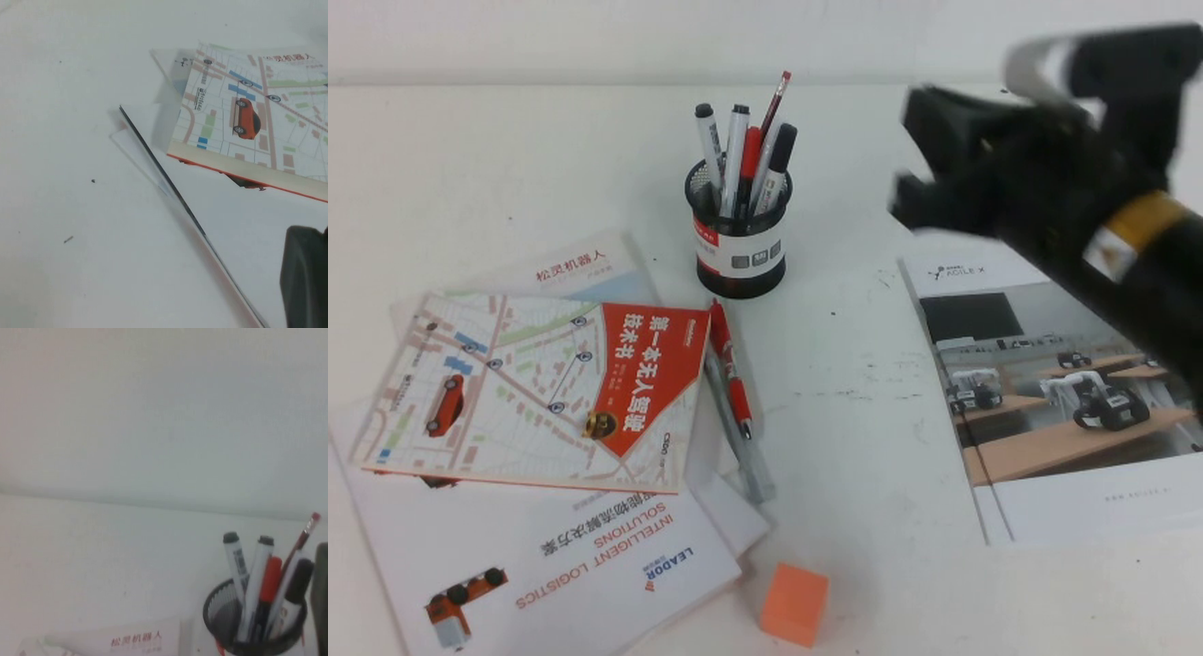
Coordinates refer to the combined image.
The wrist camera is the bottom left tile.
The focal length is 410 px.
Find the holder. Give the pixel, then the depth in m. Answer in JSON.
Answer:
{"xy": [253, 628], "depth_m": 0.349}

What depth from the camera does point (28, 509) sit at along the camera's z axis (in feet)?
2.589

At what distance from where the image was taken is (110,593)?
0.520m

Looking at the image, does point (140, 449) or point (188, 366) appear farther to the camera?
point (140, 449)

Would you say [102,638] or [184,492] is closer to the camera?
[102,638]

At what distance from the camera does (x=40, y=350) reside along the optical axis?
59.1cm

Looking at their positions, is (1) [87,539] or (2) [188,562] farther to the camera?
(1) [87,539]

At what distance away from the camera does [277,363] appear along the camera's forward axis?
513 mm

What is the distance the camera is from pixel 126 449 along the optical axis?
0.649 metres

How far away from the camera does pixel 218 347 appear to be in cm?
51.4

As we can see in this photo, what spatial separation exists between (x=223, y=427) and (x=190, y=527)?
0.511 ft

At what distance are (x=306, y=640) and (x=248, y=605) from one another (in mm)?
122

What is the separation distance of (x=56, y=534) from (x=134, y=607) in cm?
24.6

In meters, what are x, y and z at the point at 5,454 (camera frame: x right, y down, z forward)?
(-0.278, -0.065, 0.741)

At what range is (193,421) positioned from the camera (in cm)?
58.4

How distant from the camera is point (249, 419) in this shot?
56.4cm

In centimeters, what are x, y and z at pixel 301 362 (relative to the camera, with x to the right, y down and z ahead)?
(16.8, -15.9, 50.5)

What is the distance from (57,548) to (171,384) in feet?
0.986
